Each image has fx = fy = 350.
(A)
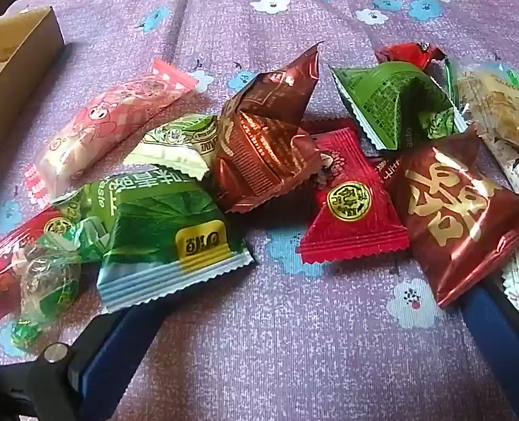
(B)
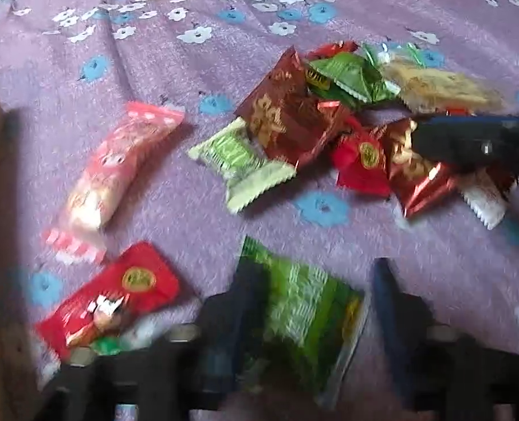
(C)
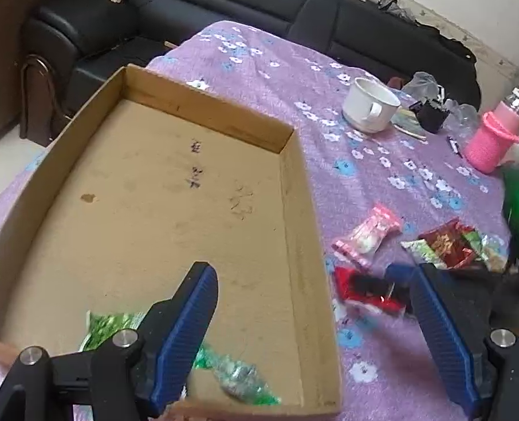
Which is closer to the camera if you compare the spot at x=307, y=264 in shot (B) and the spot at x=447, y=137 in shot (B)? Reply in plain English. Depth-wise, of the spot at x=307, y=264 in shot (B) and the spot at x=447, y=137 in shot (B), the nearer is the spot at x=447, y=137 in shot (B).
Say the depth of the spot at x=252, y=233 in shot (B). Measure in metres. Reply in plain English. The scene depth at the spot at x=252, y=233 in shot (B) is 0.166 m.
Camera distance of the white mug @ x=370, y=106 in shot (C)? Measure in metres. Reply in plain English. The white mug @ x=370, y=106 in shot (C) lies at roughly 0.483 m from the camera.
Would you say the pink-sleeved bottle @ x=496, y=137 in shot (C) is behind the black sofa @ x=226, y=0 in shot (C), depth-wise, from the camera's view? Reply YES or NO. NO
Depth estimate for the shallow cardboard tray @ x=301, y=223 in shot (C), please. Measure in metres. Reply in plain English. The distance between the lens and the shallow cardboard tray @ x=301, y=223 in shot (C) is 0.293 m.
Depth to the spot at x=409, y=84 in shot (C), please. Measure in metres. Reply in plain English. The distance between the lens and the spot at x=409, y=84 in shot (C) is 1.195 m.
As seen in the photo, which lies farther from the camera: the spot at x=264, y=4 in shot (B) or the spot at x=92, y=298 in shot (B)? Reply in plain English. Between the spot at x=264, y=4 in shot (B) and the spot at x=92, y=298 in shot (B), the more distant from the lens is the spot at x=264, y=4 in shot (B).
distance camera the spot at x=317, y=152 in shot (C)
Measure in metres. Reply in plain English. The spot at x=317, y=152 in shot (C) sits 0.425 m from the camera.
